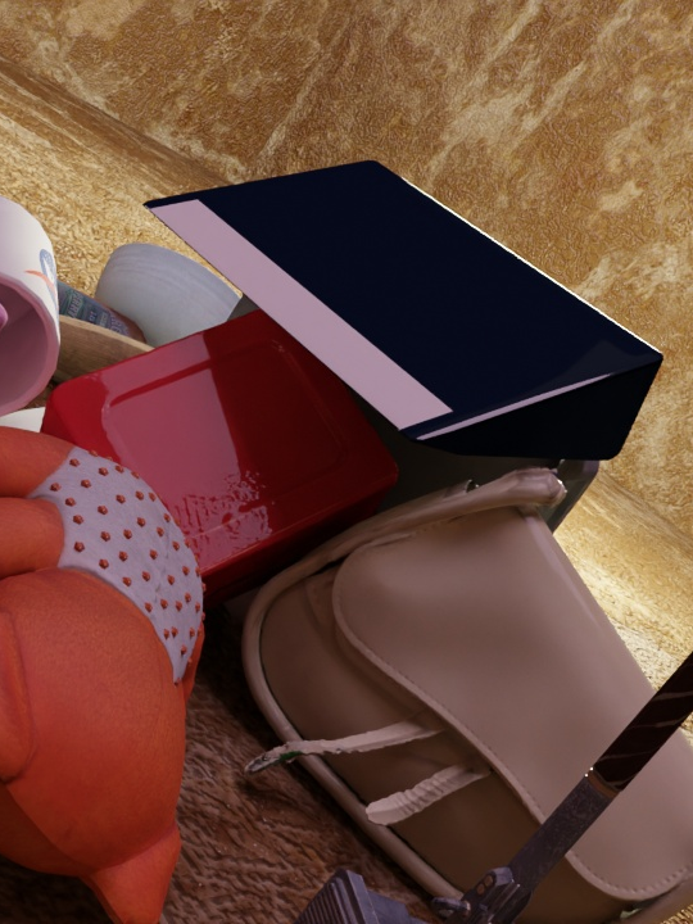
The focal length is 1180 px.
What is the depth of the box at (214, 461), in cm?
62.3
